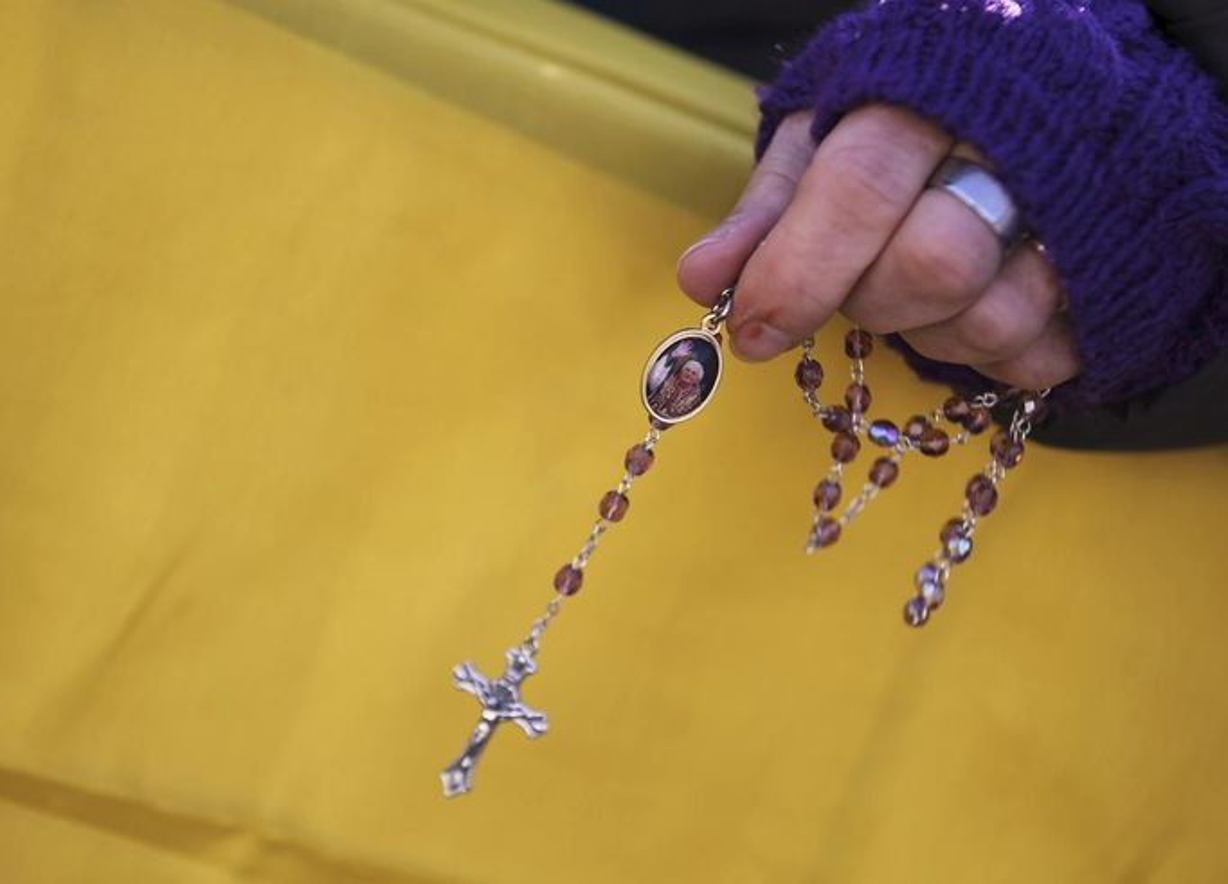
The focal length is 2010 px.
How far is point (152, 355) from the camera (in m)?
0.486
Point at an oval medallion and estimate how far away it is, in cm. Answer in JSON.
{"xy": [681, 375], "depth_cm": 43.0}
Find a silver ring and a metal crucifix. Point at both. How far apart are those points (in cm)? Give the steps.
Silver ring: pixel (980, 197), depth ≈ 40.8 cm
Metal crucifix: pixel (492, 713), depth ≈ 44.8 cm
Difference across the image ≈ 15.0 cm
Depth difference = 44.8 - 40.8 = 4.0 cm
Distance = √(difference across the image² + depth difference²) = √(15.0² + 4.0²) = 15.5 cm
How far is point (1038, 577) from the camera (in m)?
0.508
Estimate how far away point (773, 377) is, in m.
0.488
